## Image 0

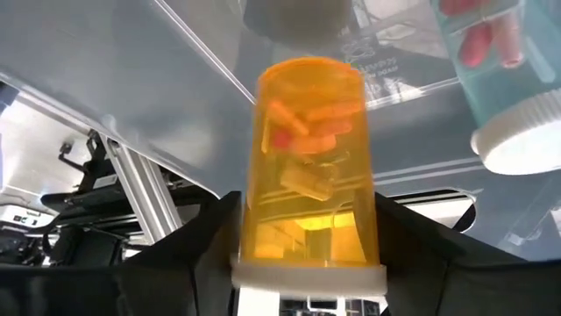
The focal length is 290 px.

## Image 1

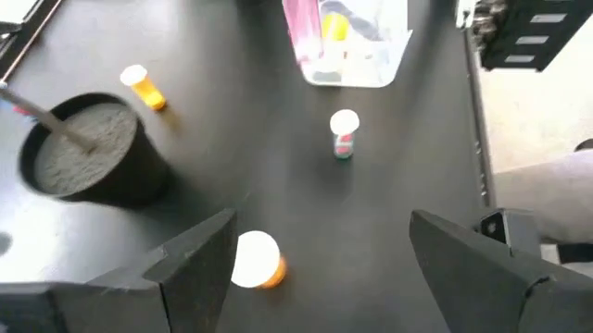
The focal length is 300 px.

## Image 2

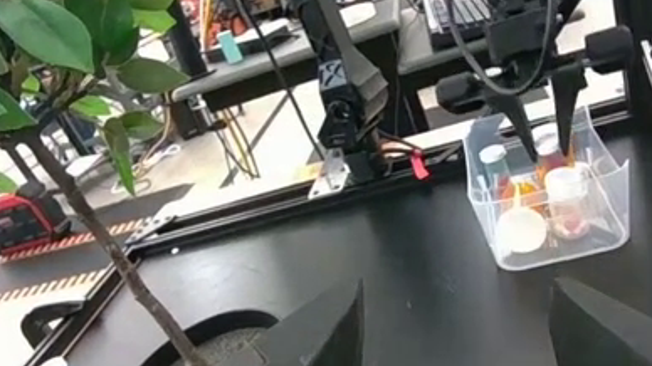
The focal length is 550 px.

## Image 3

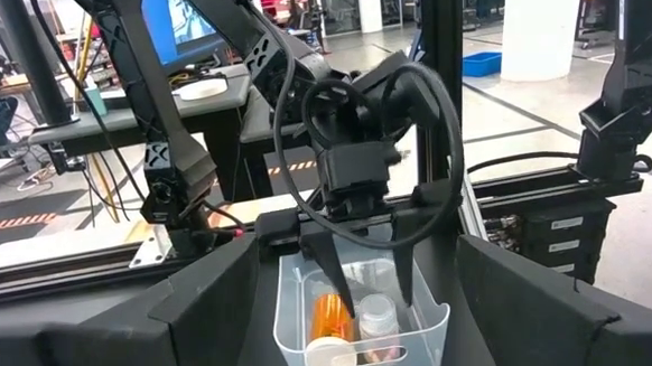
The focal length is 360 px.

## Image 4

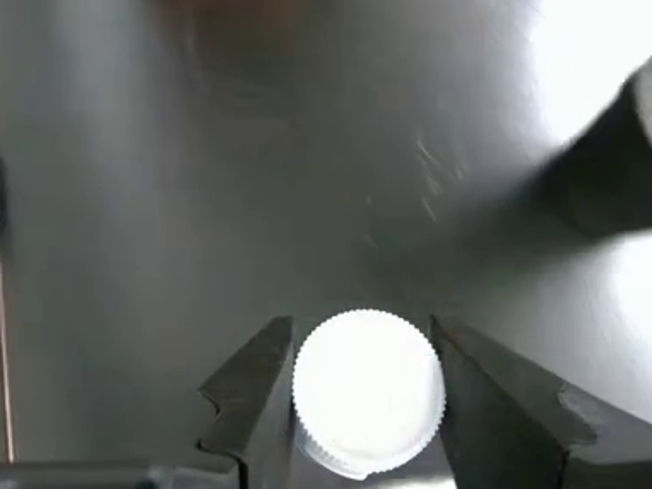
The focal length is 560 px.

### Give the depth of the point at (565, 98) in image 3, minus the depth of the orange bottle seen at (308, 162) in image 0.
2950 mm

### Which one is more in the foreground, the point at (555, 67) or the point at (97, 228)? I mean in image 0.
The point at (555, 67)

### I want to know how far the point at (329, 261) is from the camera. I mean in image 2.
630 mm

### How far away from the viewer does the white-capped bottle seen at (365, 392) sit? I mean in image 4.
87 mm

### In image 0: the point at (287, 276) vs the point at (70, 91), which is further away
The point at (70, 91)

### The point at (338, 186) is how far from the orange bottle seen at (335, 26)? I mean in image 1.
215 mm

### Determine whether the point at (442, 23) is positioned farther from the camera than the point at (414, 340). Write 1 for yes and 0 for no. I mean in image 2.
1

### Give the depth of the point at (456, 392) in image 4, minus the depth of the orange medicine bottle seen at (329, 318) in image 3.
-245 mm

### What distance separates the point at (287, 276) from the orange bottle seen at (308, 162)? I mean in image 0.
31 mm

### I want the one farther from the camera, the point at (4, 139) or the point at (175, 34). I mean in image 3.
The point at (4, 139)

